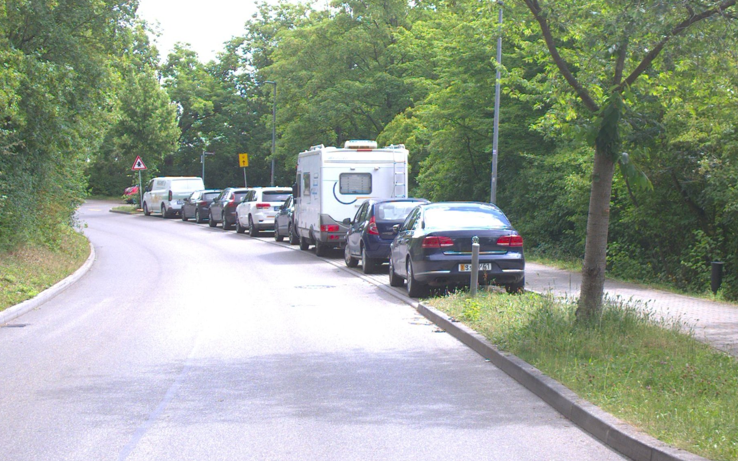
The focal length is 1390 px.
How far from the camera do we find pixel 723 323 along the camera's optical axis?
15949 mm

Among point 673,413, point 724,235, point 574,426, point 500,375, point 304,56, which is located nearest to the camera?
point 673,413

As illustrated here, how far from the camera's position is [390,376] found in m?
12.5

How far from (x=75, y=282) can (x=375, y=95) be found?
1617 inches

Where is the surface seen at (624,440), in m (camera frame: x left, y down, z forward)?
(-1.57, 1.28, 8.55)

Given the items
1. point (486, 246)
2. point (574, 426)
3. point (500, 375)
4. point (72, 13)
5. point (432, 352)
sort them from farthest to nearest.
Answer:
point (72, 13) > point (486, 246) > point (432, 352) > point (500, 375) > point (574, 426)

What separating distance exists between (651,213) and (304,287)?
6802 mm

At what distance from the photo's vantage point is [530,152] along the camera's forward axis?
36.2 meters

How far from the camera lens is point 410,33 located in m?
56.9

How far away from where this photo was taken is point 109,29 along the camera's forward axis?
2836 centimetres

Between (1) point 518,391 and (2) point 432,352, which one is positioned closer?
(1) point 518,391

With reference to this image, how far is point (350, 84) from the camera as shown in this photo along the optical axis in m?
58.3

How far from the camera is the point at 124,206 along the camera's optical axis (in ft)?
249

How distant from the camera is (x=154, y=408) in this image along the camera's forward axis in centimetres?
1061

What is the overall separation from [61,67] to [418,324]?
478 inches

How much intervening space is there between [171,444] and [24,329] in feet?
28.0

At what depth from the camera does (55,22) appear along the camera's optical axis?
27.9 meters

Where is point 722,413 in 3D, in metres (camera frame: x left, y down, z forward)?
(-2.32, 1.20, 9.15)

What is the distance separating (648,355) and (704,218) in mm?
13517

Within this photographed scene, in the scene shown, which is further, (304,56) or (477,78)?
(304,56)

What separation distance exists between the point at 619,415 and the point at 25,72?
49.7ft

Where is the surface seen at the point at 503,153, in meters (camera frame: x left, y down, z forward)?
(-4.02, -2.28, 41.46)

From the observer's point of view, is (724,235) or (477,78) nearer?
(724,235)
